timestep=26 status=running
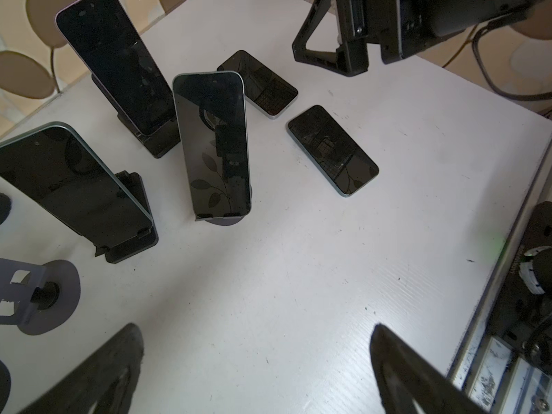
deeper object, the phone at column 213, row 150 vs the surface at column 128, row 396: the phone at column 213, row 150
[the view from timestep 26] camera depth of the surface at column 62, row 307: 27 cm
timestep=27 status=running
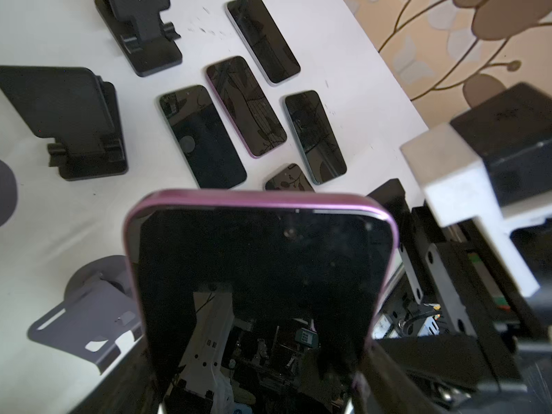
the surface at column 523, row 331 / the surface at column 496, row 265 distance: 3 cm
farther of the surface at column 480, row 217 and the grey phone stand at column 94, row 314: the grey phone stand at column 94, row 314
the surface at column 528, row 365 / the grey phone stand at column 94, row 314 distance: 27 cm
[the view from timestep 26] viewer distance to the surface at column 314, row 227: 33 cm
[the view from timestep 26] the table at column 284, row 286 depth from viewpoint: 30 cm
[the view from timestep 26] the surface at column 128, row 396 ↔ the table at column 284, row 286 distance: 23 cm
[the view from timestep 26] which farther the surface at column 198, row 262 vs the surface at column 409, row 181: the surface at column 409, row 181
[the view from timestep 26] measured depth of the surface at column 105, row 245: 27 cm
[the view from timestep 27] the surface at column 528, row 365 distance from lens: 12 cm
